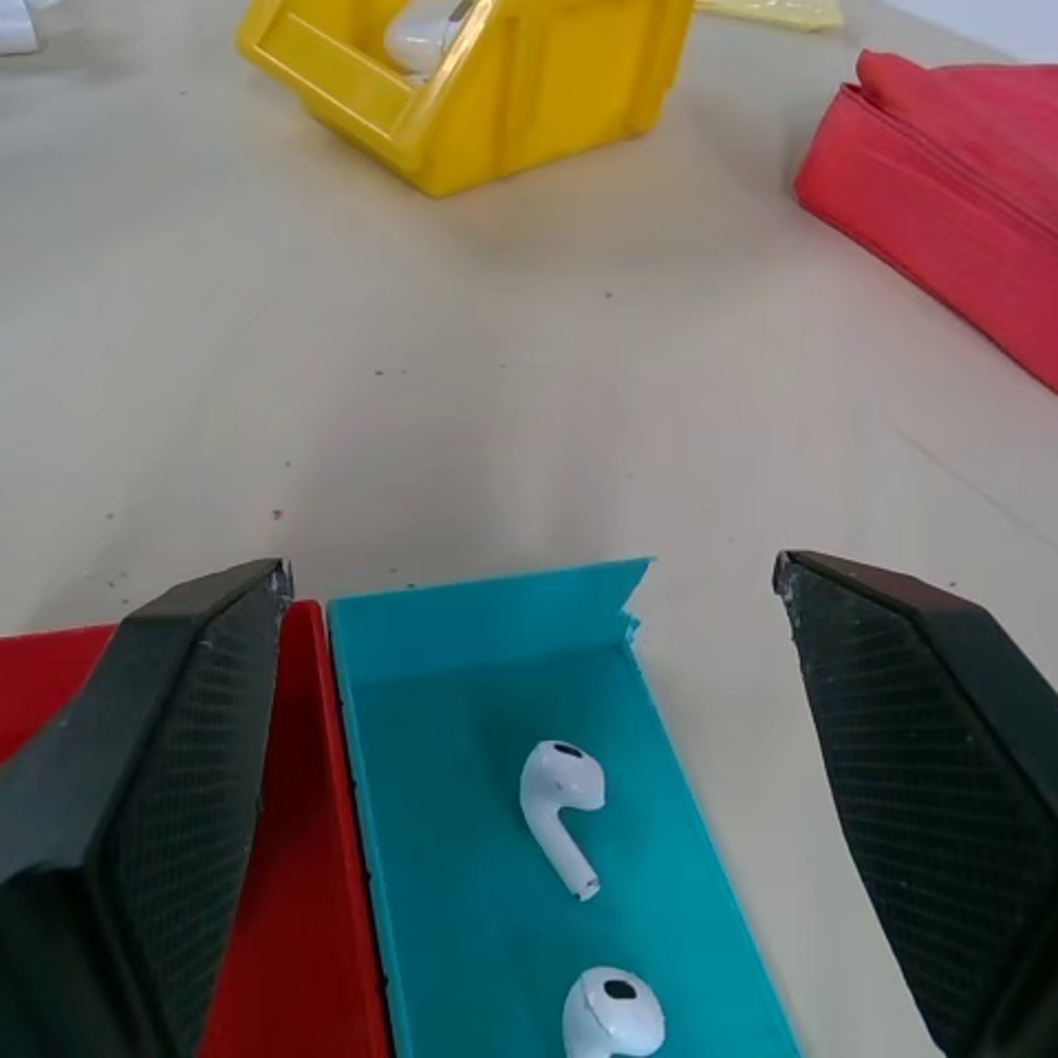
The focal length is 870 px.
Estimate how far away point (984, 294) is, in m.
0.347
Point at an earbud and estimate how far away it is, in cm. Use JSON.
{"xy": [611, 1015], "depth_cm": 14.7}
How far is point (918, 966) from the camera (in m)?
0.072
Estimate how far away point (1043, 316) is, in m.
0.330
